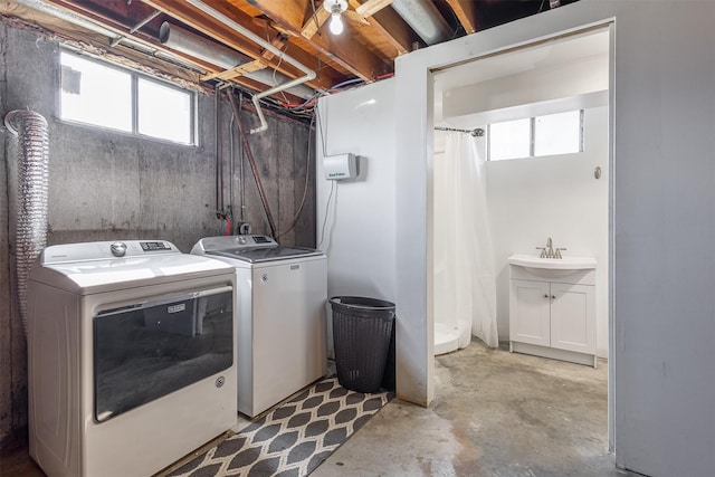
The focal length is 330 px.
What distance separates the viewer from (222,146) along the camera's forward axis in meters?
2.74

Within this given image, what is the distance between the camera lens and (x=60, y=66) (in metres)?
1.92

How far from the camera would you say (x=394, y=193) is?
2.52 meters

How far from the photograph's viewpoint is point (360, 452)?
1.76 m

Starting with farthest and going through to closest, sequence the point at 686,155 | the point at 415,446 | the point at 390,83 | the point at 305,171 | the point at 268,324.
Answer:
the point at 305,171 > the point at 390,83 > the point at 268,324 > the point at 415,446 > the point at 686,155

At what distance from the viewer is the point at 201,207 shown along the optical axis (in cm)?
261

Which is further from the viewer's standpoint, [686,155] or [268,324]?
[268,324]

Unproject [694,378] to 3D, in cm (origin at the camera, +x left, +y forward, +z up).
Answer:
(-150, 149, -62)

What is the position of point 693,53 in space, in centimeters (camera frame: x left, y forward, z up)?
(-148, 147, 82)

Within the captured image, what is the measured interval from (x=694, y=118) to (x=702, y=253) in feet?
1.94

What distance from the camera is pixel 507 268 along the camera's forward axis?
348cm

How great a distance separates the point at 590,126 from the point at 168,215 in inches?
145

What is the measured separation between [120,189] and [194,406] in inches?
56.1

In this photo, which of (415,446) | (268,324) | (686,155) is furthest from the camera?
(268,324)

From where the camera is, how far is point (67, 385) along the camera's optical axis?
1438 mm

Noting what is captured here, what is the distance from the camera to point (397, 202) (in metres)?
2.29

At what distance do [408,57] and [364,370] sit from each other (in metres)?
2.16

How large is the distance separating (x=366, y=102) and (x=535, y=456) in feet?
8.44

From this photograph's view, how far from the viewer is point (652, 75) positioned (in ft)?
5.07

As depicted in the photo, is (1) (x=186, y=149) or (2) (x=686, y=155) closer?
(2) (x=686, y=155)

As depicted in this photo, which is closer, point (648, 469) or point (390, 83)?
point (648, 469)

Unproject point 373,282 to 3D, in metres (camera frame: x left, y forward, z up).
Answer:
(-0.13, 2.70, -0.35)

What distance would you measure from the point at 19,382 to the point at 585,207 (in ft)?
14.0
